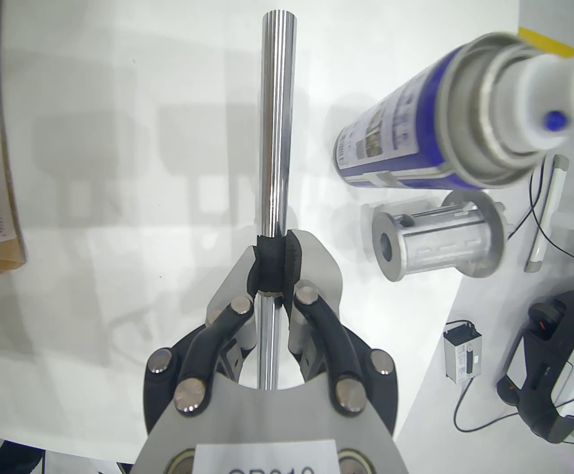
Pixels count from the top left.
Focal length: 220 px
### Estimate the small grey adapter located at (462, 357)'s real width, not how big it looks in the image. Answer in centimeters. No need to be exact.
about 15 centimeters

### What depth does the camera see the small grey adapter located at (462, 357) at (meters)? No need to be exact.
about 0.84 meters

